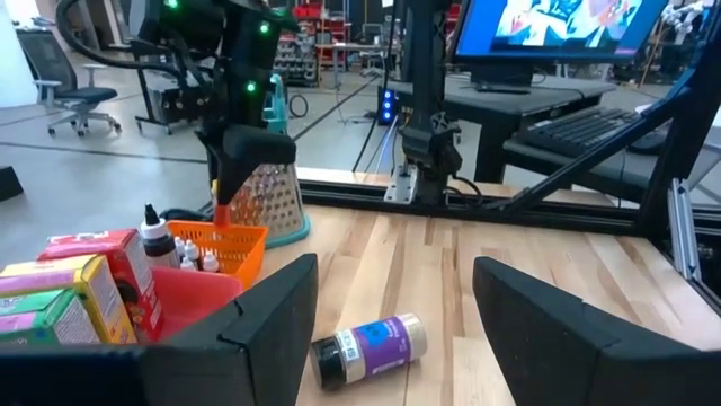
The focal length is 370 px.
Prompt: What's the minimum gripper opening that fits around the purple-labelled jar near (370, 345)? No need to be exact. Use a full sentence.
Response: A grasp on the purple-labelled jar near (370, 345) requires a jaw opening of about 0.05 metres.

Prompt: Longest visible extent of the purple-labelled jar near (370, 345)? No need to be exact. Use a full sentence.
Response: At full length, the purple-labelled jar near (370, 345) measures close to 0.11 metres.

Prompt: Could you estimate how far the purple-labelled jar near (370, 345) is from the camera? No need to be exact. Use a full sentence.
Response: Seen from the camera, the purple-labelled jar near (370, 345) lies at a depth of 0.34 metres.

